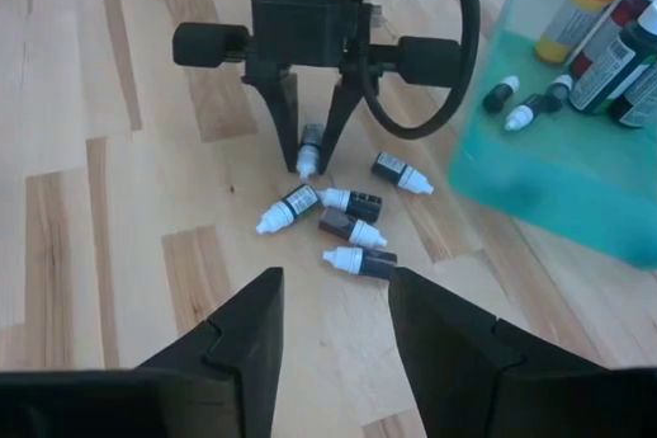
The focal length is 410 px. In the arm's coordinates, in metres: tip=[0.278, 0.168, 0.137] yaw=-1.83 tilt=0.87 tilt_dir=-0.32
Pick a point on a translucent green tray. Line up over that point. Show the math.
Translucent green tray: pixel (610, 166)
Going straight down, the gripper lands at: (294, 370)
Offset right in the image ≈ 0.270 m
Offset up in the image ≈ 0.169 m
Image right, in the arm's axes = (cos(yaw), sin(yaw)) = (cos(-1.83), sin(-1.83)) = (-0.256, -0.967)
Image up, in the arm's axes = (-sin(yaw), cos(yaw)) = (0.967, -0.256)
Move = offset right × image right + offset up × image up = 0.270 × (-0.256, -0.967) + 0.169 × (0.967, -0.256) = (0.094, -0.304) m
New position = tip + move = (0.278, 0.168) + (0.094, -0.304) = (0.372, -0.136) m
Length of the move = √(0.094² + (-0.304)²) = 0.318 m
Lined up to begin with (within 0.02 m)? 0.318 ≥ 0.02, so no
